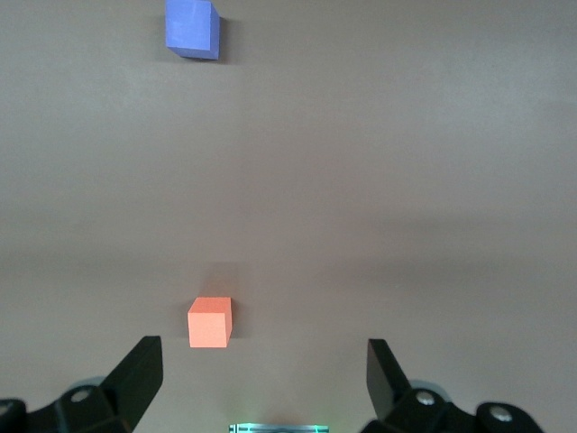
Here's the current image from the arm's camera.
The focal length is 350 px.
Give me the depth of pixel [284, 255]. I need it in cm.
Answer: 59.7
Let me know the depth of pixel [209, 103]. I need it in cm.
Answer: 53.9
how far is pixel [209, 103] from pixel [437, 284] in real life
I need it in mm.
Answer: 490
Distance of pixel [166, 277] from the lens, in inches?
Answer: 23.7
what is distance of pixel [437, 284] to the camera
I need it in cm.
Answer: 61.2
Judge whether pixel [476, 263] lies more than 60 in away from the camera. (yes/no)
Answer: no
